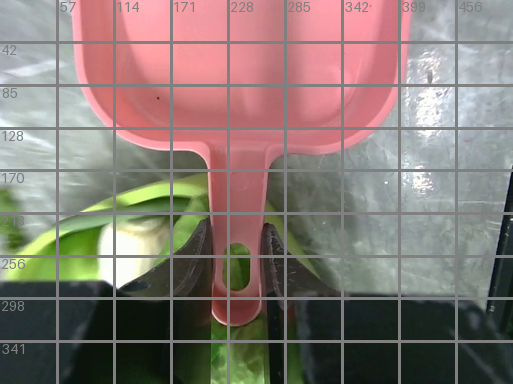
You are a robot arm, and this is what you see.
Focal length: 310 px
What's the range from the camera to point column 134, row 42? 14.1 centimeters.
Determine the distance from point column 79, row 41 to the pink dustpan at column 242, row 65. 7.0 centimeters.
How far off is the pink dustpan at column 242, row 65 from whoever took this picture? 15.3 centimeters.
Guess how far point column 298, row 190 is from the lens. 25.9 centimeters.
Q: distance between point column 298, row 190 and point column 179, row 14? 15.8 centimeters.
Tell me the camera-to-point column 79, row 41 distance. 12.2 centimeters.
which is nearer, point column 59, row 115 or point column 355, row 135 Point column 355, row 135.
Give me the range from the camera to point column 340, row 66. 15.2 centimeters.
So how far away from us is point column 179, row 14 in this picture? 14.3 centimeters.
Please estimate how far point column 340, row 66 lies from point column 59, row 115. 25.8 centimeters.
